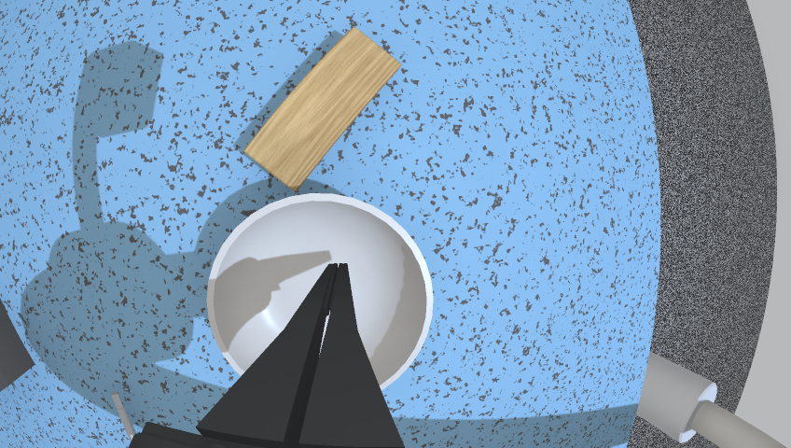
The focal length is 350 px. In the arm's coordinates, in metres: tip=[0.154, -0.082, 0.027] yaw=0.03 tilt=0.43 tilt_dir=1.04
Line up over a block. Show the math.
Block: pixel (322, 108)
Where the gripper would land: (336, 261)
Gap right in the image ≈ -0.005 m
Gap up in the image ≈ 0.069 m
Image right, in the arm's axes = (cos(yaw), sin(yaw)) = (cos(0.03), sin(0.03)) = (1.000, 0.030)
Image up, in the arm's axes = (-sin(yaw), cos(yaw)) = (-0.030, 1.000)
Move = gap right * image right + gap up * image up = -0.005 * (1.000, 0.030) + 0.069 * (-0.030, 1.000) = (-0.007, 0.069) m
Target = tip + move = (0.154, -0.082) + (-0.007, 0.069) = (0.147, -0.013) m
Distance to move = sqrt((-0.007)^2 + 0.069^2) = 0.069 m
Lined up already (within 0.02 m)? 0.069 >= 0.02, so no
